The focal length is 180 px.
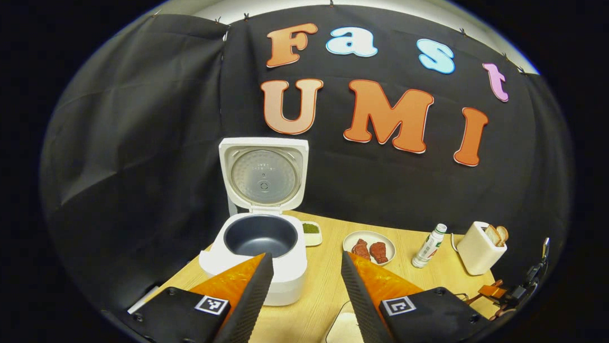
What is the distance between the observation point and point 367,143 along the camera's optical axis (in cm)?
70.0

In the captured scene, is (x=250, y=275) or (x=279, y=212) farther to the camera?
(x=279, y=212)

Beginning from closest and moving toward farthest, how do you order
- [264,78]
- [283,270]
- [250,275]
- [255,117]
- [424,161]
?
[250,275]
[283,270]
[424,161]
[264,78]
[255,117]

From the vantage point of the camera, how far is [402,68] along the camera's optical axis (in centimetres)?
54.2

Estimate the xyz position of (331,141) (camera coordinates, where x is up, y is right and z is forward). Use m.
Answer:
(0.148, 0.118, 0.767)

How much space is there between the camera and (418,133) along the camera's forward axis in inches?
23.46

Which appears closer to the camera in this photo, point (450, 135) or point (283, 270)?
point (283, 270)

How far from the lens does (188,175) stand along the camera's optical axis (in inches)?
30.57

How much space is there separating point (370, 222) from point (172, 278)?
87.4 cm

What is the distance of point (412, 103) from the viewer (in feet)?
1.87

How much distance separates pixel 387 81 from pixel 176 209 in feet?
3.82

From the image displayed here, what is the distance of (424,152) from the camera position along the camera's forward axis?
0.61 meters

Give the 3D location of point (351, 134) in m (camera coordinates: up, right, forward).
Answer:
(0.178, 0.197, 0.719)

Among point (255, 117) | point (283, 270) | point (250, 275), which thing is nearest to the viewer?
point (250, 275)

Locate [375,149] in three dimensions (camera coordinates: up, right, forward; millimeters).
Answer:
(108, 292, 694)

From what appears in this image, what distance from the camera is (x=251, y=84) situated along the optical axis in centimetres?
85.3

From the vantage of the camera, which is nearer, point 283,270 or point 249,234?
point 283,270

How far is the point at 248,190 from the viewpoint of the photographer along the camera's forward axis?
0.53m

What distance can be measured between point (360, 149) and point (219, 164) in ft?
2.64

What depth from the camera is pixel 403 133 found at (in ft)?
2.05

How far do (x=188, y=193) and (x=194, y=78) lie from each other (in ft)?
2.26

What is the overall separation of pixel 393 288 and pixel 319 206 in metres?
0.81

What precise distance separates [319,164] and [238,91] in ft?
2.16
